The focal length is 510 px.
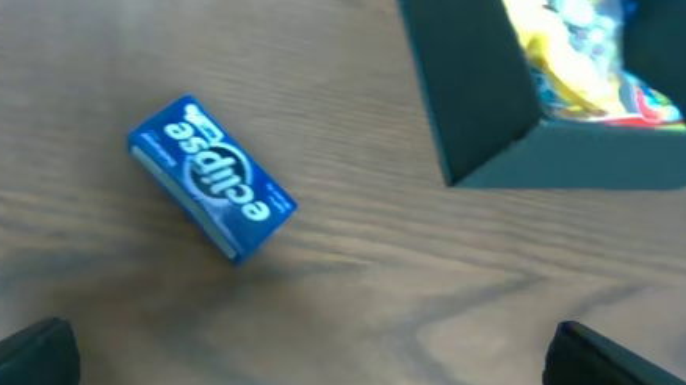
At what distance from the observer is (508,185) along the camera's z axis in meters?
0.321

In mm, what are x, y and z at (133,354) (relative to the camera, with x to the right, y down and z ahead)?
(-86, 66, 206)

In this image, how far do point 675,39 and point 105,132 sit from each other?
1.283 feet

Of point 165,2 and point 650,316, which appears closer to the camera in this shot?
point 165,2

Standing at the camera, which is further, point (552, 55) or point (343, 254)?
point (552, 55)

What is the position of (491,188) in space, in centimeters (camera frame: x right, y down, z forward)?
(9.0, -0.3, 32.0)

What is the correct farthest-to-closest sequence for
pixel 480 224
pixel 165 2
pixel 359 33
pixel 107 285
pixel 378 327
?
pixel 359 33, pixel 480 224, pixel 165 2, pixel 378 327, pixel 107 285

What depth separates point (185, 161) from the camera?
224 mm

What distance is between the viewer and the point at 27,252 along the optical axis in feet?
0.668

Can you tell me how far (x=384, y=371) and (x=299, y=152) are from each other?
4.67 inches

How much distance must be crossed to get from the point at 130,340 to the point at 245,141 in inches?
4.38

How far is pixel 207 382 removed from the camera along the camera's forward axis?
21.4cm

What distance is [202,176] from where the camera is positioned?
0.224 m

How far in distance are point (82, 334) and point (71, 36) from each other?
14.9 centimetres

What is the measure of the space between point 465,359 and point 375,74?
17.3cm

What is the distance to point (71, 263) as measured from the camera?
20.9cm

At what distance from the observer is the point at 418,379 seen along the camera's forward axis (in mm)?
253

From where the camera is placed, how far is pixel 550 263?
315mm

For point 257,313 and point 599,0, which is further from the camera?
point 599,0

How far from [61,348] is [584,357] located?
9.2 cm

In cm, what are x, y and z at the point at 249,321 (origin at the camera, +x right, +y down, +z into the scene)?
(-4.3, 5.8, 23.0)

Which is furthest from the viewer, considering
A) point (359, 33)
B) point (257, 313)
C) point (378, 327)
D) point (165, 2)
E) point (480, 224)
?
point (359, 33)

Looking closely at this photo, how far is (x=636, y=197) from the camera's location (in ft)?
1.216
